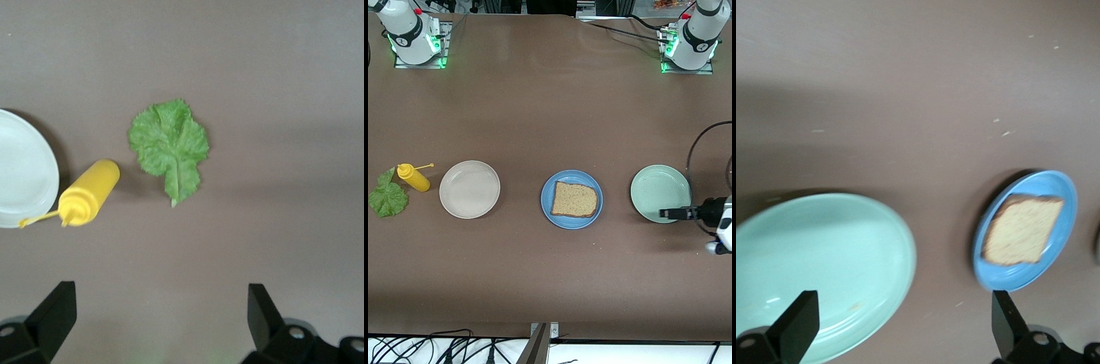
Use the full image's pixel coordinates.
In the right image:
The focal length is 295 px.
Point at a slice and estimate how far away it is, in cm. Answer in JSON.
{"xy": [1023, 228], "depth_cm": 40.4}
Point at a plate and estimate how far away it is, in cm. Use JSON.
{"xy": [1057, 194], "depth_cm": 43.1}
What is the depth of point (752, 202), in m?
0.245
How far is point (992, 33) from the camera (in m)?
0.309
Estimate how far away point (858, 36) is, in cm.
24.3
